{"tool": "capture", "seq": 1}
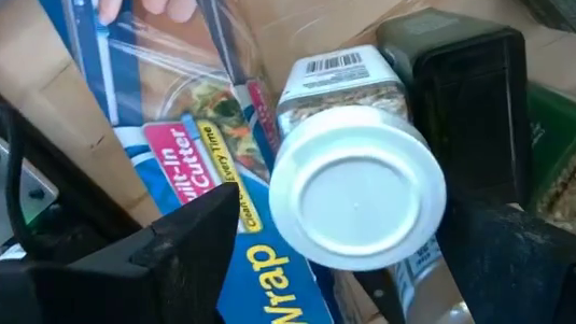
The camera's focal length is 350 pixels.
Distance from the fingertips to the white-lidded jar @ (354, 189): 2.5 cm.
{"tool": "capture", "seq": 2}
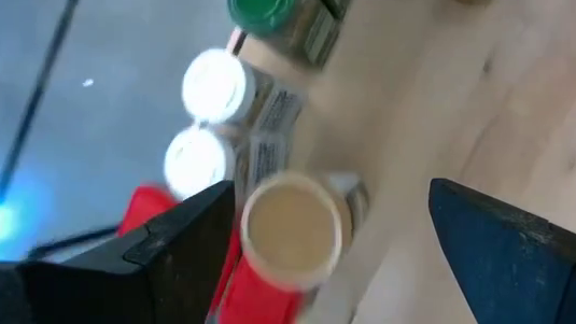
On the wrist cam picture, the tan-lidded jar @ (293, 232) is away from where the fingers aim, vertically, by 5.7 cm down.
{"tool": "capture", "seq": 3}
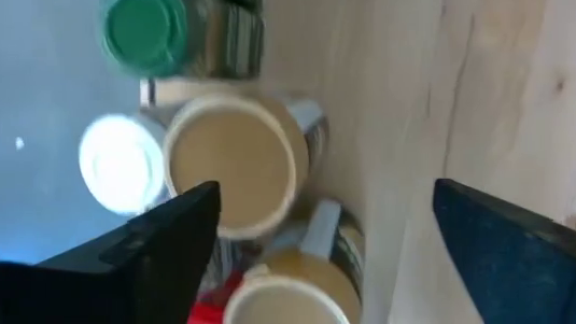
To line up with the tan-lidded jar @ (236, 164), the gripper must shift left.
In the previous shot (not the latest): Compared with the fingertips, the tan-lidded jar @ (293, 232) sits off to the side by 1.2 cm left.
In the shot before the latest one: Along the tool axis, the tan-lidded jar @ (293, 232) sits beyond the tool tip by 5.9 cm.
